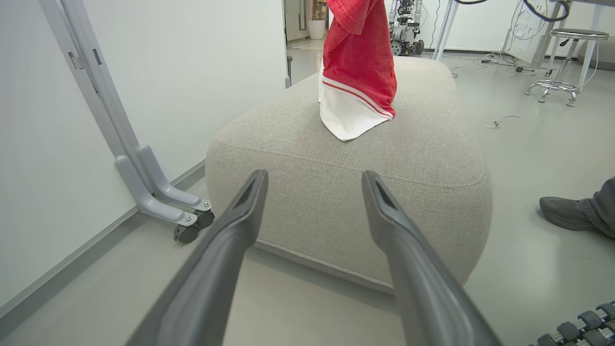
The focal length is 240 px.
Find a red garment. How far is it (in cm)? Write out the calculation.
Location: (357, 55)
Endpoints: (323, 58), (392, 58)
Apparent span = 392 − 323 = 69 px
Physical span ≈ 12.4 cm
Depth = focal length × physical span ÷ apparent span = 240 × 12.4 ÷ 69 = 43.1 cm
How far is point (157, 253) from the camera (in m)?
0.64
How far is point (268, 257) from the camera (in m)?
0.63
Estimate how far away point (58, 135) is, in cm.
49.1
